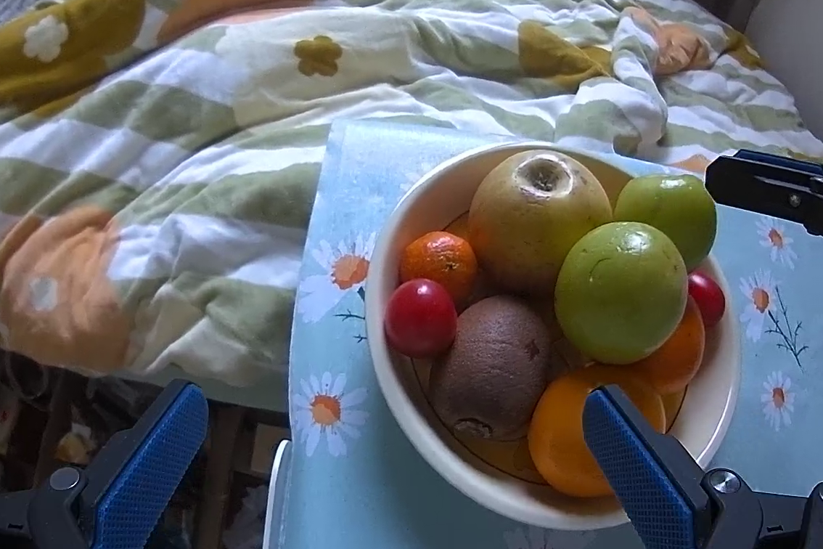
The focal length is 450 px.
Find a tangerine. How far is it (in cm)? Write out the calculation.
Location: (437, 255)
Edge pixels: (405, 247), (476, 279)
Apparent size = sqrt((476 - 405)^2 + (279 - 247)^2) = 78 px
Real size: about 3.5 cm
Distance from the camera = focal length * real size / apparent size = 450 * 3.5 / 78 = 20.2 cm
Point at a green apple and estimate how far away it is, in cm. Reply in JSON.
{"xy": [619, 298], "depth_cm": 13.8}
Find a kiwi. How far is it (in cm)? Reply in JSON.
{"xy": [486, 387], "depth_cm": 16.4}
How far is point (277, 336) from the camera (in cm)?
38.6
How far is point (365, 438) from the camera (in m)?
0.19
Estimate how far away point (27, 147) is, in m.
0.43
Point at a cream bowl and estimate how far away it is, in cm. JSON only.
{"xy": [458, 177], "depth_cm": 22.8}
